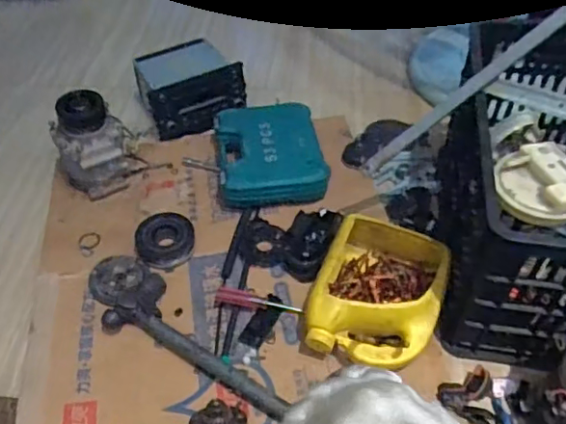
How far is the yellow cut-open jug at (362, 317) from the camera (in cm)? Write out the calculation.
Opposite edges: (399, 226), (355, 362)
True size: about 21.6 cm
Apparent size = sqrt((399 - 355)^2 + (362 - 226)^2) = 143 px
Focal length: about 570 px
Depth = focal length * true size / apparent size = 570 * 21.6 / 143 = 86.1 cm
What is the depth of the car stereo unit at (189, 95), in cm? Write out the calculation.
Opposite edges: (142, 103), (243, 72)
True size: about 23.8 cm
Apparent size = sqrt((243 - 142)^2 + (103 - 72)^2) = 106 px
Depth = focal length * true size / apparent size = 570 * 23.8 / 106 = 128.0 cm
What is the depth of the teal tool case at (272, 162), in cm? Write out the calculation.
Opposite edges: (217, 167), (329, 167)
True size: about 22.2 cm
Apparent size = 329 - 217 = 112 px
Depth = focal length * true size / apparent size = 570 * 22.2 / 112 = 113.0 cm
